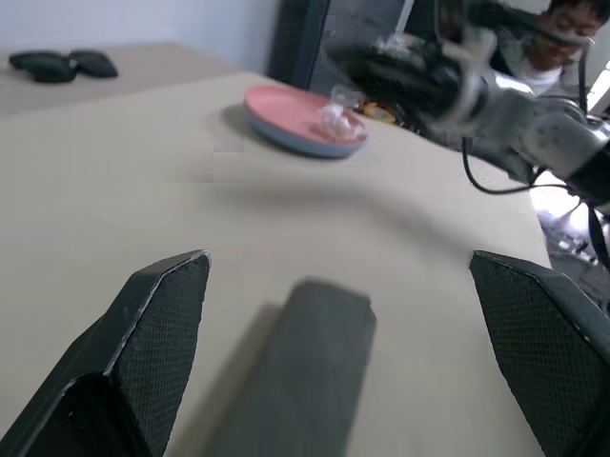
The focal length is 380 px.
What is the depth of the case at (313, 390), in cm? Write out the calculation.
Real size ~ 5.5 cm
Endpoints: (258, 361), (355, 413)
Size in pixels = sqrt((355 - 258)**2 + (413 - 361)**2) = 110 px
Distance = focal length * real size / size in pixels = 380 * 5.5 / 110 = 19.0 cm
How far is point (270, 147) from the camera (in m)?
0.492
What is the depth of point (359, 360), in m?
0.206
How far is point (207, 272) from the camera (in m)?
0.101
